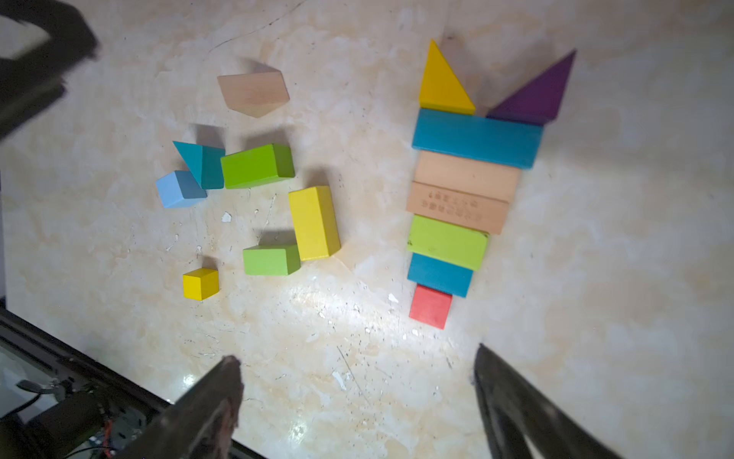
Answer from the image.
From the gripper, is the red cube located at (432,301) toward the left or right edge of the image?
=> Right.
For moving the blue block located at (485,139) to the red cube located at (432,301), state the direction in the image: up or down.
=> Down.
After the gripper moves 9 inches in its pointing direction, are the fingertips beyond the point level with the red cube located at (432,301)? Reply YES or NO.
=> YES.
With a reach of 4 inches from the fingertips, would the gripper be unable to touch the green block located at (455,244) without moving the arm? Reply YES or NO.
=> YES.
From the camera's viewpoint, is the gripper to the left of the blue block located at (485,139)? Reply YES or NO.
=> YES.
